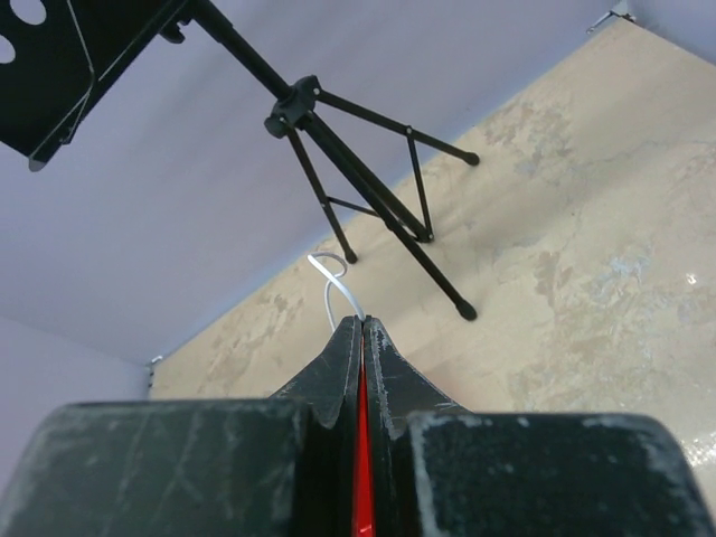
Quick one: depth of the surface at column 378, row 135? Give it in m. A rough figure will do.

Somewhere near 0.74 metres.

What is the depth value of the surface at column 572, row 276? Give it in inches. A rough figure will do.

Somewhere near 20 inches.

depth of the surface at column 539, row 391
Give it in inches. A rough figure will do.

Around 18 inches.

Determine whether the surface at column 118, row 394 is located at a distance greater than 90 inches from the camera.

No.

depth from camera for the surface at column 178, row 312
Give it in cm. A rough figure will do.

Depth: 94 centimetres.

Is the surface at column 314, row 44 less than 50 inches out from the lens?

Yes.

